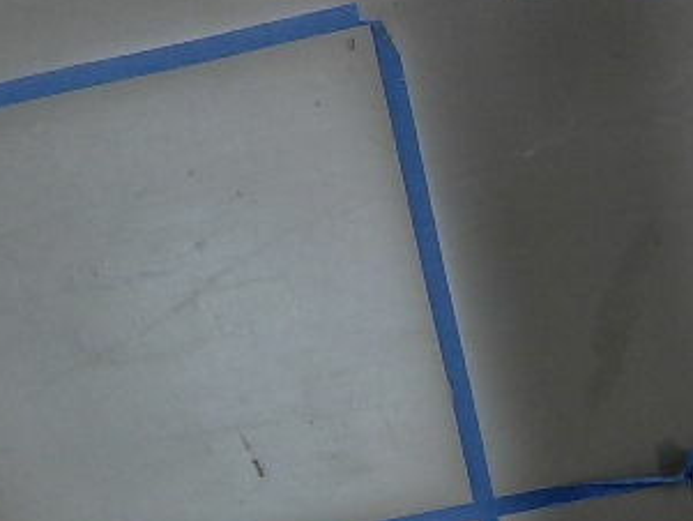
[request] Let me know the depth of pixel (595, 367).
[reply] Approximately 0.487 m.
[request] Let me know the depth of pixel (678, 390).
[reply] Approximately 0.488 m.
[request] Let me know the depth of pixel (429, 139).
[reply] Approximately 0.465 m.
[request] Let me know the depth of pixel (113, 208).
[reply] Approximately 0.481 m.
[request] Let me know the depth of pixel (489, 287).
[reply] Approximately 0.481 m.
